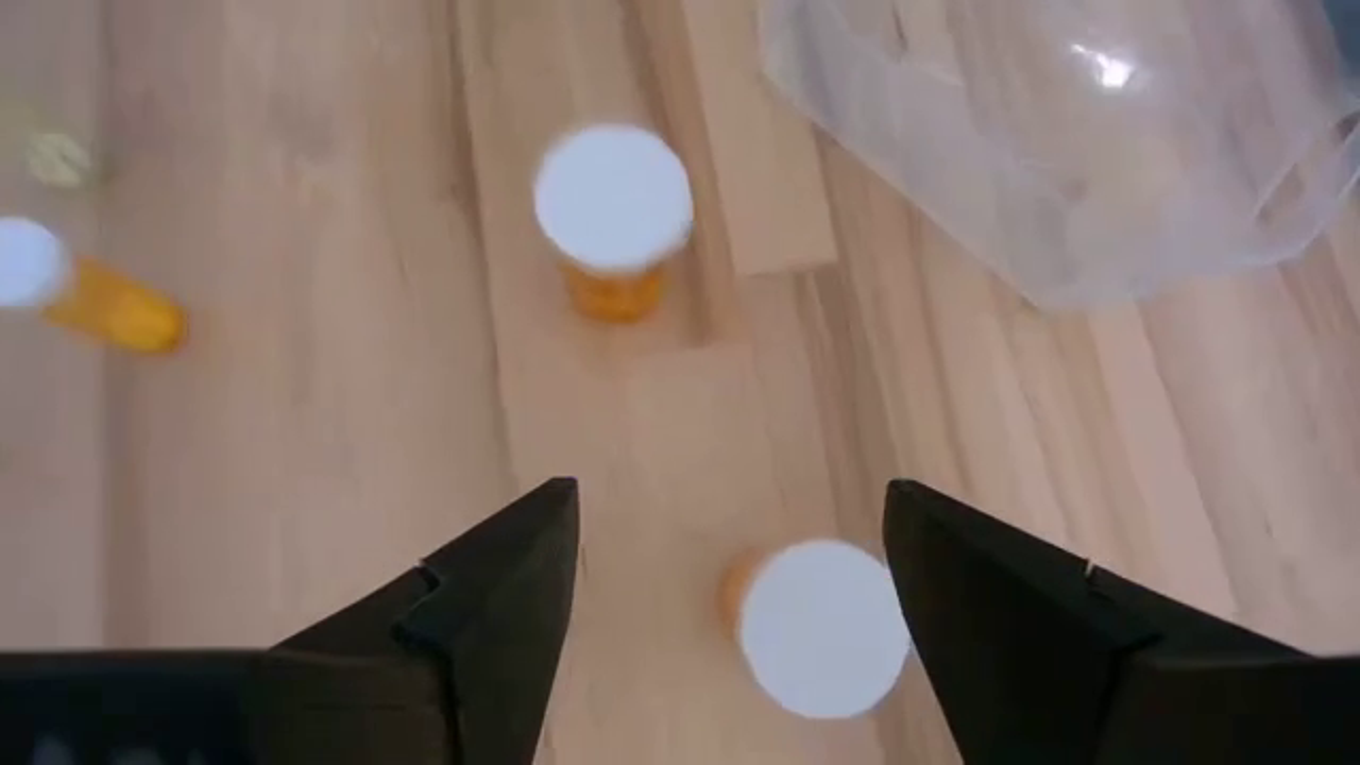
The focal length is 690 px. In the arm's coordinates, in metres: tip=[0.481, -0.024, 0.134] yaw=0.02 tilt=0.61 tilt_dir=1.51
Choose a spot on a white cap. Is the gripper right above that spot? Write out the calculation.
White cap: at (823, 638)
Spot straight below the gripper: (685, 537)
Error right in the image: about 0.031 m
Error up in the image: about -0.028 m
Image right, in the arm's axes = (cos(yaw), sin(yaw)) = (cos(0.02), sin(0.02)) = (1.000, 0.020)
Image up, in the arm's axes = (-sin(yaw), cos(yaw)) = (-0.020, 1.000)
Move = error right * image right + error up * image up = 0.031 * (1.000, 0.020) + (-0.028) * (-0.020, 1.000) = (0.032, -0.027) m
Target = tip + move = (0.481, -0.024) + (0.032, -0.027) = (0.513, -0.051) m
Length of the move = sqrt(0.032^2 + (-0.027)^2) = 0.042 m
Lined up (within 0.02 m)? 0.042 >= 0.02, so no
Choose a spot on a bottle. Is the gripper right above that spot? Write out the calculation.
Bottle: at (58, 285)
Spot straight below the gripper: (685, 537)
Error right in the image: about -0.180 m
Error up in the image: about 0.066 m
Image right, in the arm's axes = (cos(yaw), sin(yaw)) = (cos(0.02), sin(0.02)) = (1.000, 0.020)
Image up, in the arm's axes = (-sin(yaw), cos(yaw)) = (-0.020, 1.000)
Move = error right * image right + error up * image up = -0.180 * (1.000, 0.020) + 0.066 * (-0.020, 1.000) = (-0.181, 0.062) m
Target = tip + move = (0.481, -0.024) + (-0.181, 0.062) = (0.300, 0.038) m
Length of the move = sqrt((-0.181)^2 + 0.062^2) = 0.191 m
Lined up (within 0.02 m)? 0.191 >= 0.02, so no
